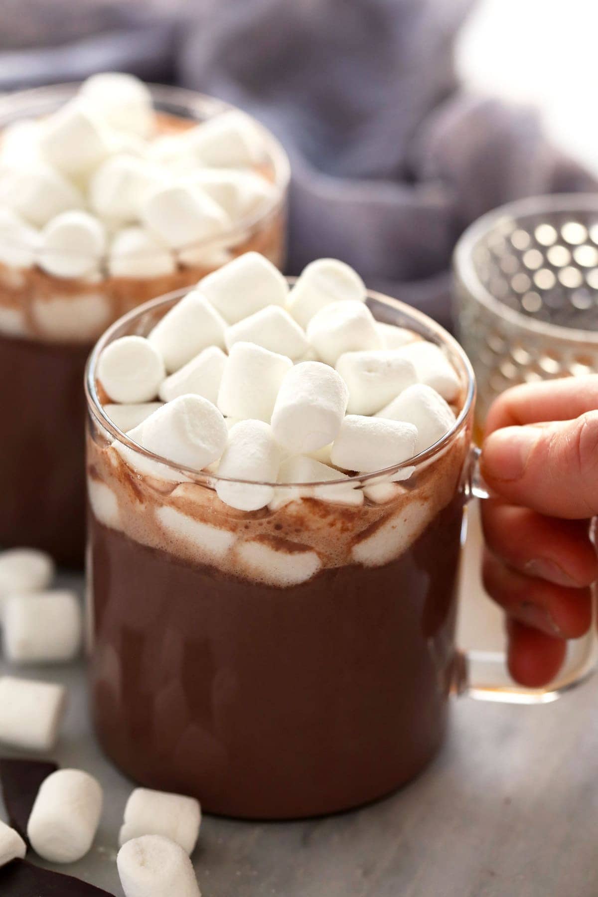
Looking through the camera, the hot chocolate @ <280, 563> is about 32.2 centimeters away.
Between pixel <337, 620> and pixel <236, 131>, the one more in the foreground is pixel <337, 620>.
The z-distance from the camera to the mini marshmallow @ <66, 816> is 34.1 centimeters.
